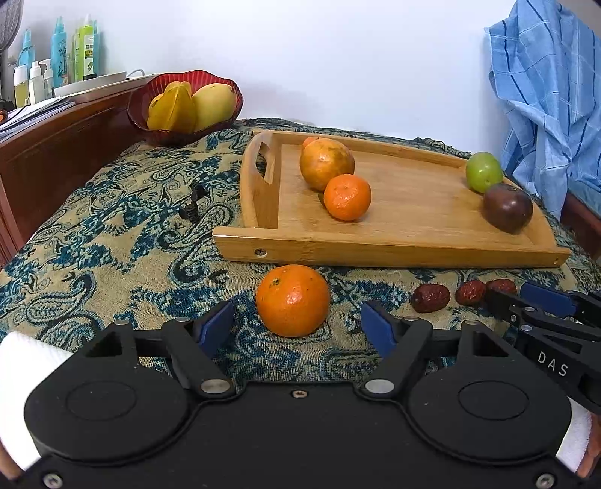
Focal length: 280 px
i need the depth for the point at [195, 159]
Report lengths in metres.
Approximately 0.329 m.

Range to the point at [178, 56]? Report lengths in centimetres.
Estimated at 54.8 cm.

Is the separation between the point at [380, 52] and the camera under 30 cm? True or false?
false

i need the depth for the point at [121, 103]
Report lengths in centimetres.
Depth: 40.6 cm.

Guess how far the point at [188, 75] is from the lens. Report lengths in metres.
It's 0.483 m away.

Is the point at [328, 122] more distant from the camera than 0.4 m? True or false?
true

